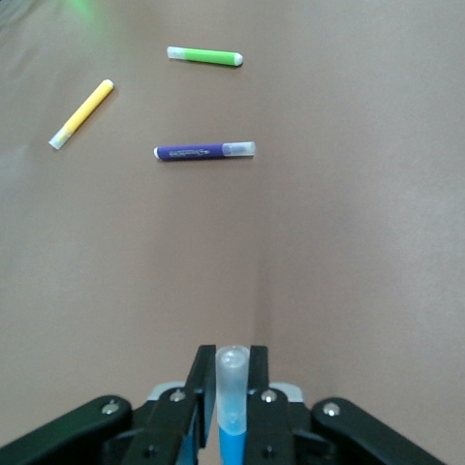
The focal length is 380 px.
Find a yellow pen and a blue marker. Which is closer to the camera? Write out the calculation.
Yellow pen: at (104, 89), depth ≈ 57.1 cm
Blue marker: at (232, 357), depth ≈ 15.6 cm
Depths: 15.6 < 57.1
Answer: blue marker
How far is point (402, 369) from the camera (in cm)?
28.8
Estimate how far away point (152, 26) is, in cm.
62.0
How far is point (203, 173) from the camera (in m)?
0.440
